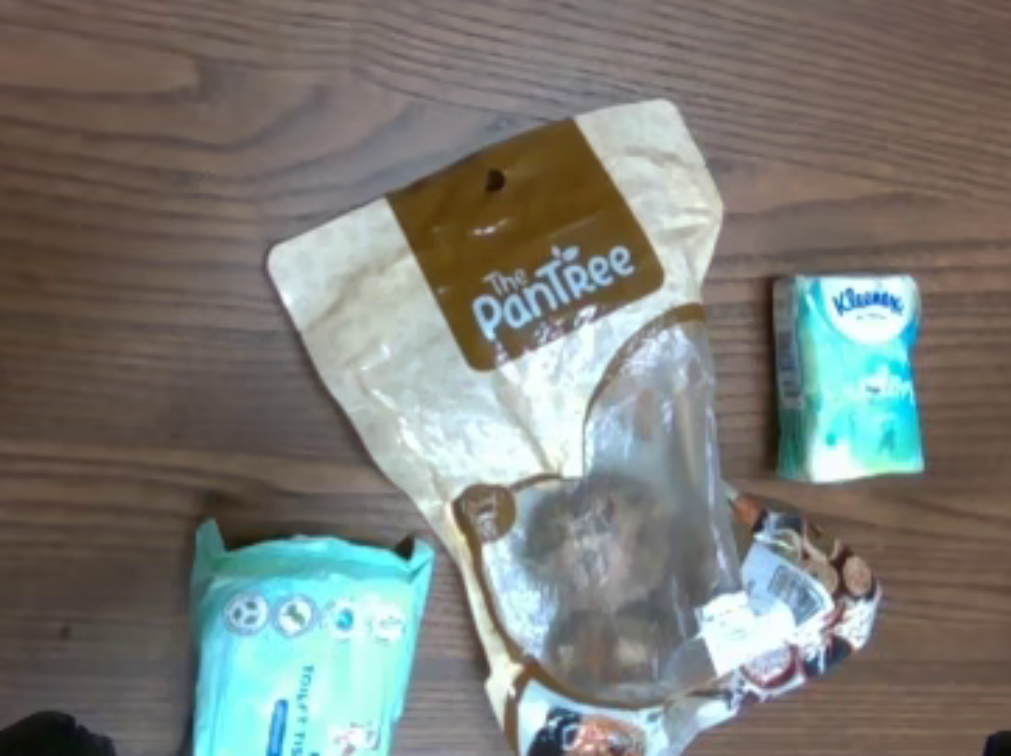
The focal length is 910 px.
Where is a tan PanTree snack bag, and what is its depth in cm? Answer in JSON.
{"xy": [494, 306], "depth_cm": 28.5}
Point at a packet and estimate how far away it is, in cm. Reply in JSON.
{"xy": [844, 317], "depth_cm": 32.3}
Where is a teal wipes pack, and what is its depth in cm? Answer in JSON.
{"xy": [309, 603], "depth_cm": 29.3}
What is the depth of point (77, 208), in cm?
27.7
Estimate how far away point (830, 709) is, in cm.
38.4
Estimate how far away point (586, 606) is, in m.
0.317
